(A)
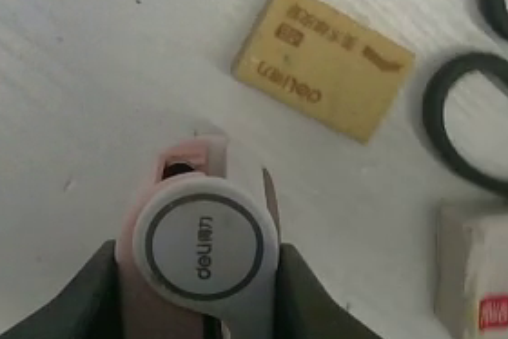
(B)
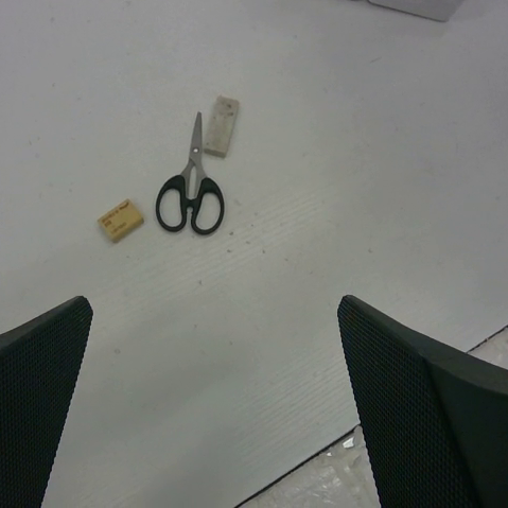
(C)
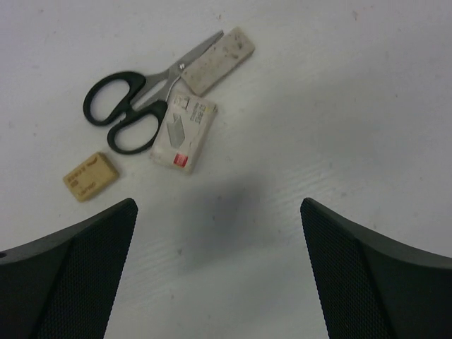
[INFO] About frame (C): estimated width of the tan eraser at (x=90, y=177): 24 mm
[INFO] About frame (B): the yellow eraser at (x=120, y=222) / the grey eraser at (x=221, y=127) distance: 122 mm
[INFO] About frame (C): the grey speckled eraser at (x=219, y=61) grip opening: 23 mm
